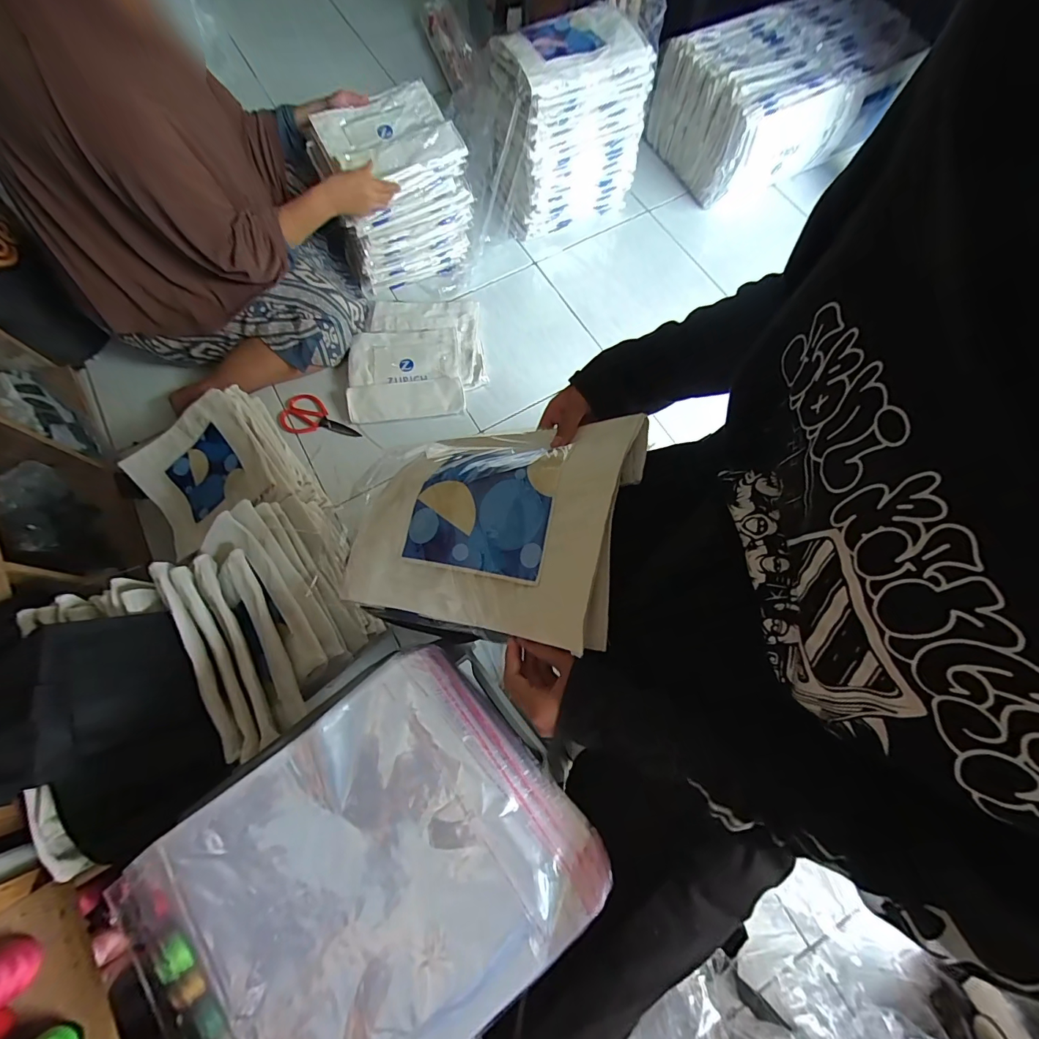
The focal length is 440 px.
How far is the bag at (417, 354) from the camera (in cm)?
114.3
